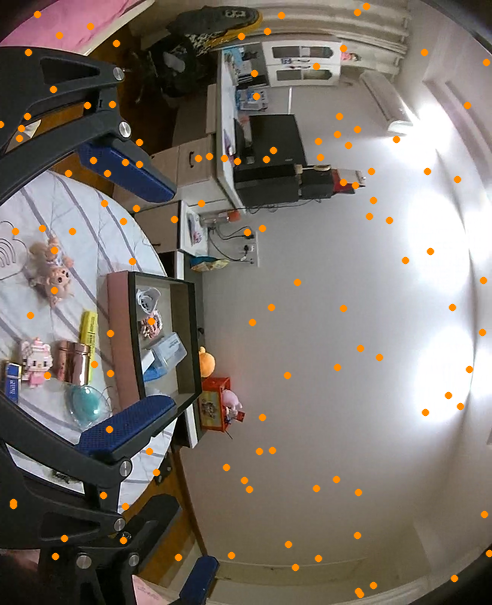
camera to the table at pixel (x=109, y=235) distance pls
Looking through the camera, the table at pixel (x=109, y=235) is about 0.33 m away.

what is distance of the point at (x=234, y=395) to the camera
From where the picture was taken, the point at (x=234, y=395) is about 1.39 m away.

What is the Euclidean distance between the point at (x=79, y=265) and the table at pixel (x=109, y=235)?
The distance of the point at (x=79, y=265) from the table at pixel (x=109, y=235) is about 0.08 m.

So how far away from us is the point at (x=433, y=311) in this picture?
From the viewpoint of this photo, the point at (x=433, y=311) is 1.26 m away.

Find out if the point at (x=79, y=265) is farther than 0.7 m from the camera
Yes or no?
No.

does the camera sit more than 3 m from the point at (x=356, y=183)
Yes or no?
No.

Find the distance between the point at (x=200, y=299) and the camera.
From where the picture was taken, the point at (x=200, y=299) is about 1.54 m away.

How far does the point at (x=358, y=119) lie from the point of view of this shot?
The camera sees the point at (x=358, y=119) at a depth of 1.41 m.

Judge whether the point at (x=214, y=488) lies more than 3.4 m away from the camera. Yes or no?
No.

